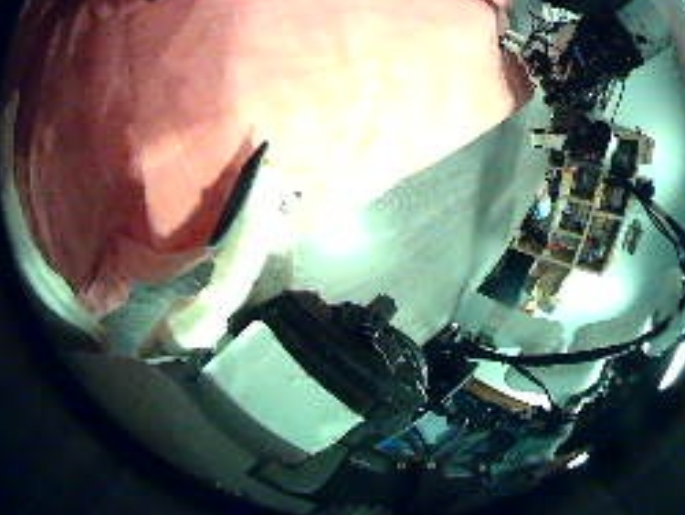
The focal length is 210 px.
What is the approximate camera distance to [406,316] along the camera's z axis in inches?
9.91

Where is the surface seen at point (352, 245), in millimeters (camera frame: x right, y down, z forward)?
(7, -8, 150)

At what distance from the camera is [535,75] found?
129 millimetres

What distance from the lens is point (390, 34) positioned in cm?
6.5

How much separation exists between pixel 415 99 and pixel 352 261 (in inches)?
4.79

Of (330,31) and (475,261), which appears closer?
(330,31)

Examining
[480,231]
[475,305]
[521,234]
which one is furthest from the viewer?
[521,234]

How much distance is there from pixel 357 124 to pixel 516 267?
9.377ft

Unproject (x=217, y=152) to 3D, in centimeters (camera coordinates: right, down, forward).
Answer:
(-5.0, -3.4, 6.8)

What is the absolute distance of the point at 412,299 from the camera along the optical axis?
239mm

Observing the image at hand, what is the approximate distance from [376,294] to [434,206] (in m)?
0.095

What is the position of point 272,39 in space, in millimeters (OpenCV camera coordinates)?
(-33, -79, 49)

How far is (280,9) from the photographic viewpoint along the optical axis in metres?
0.040

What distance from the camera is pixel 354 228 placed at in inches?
5.67

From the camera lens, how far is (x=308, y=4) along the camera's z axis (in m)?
0.042

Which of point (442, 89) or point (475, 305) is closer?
point (442, 89)

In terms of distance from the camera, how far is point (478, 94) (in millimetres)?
127

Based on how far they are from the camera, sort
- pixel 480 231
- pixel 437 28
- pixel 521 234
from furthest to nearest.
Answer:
pixel 521 234 > pixel 480 231 > pixel 437 28

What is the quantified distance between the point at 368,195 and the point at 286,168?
51mm

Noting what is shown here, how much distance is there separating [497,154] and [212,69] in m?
0.319

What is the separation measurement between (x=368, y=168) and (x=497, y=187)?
0.265 metres

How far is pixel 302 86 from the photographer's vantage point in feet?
0.217

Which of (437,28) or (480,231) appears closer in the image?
(437,28)
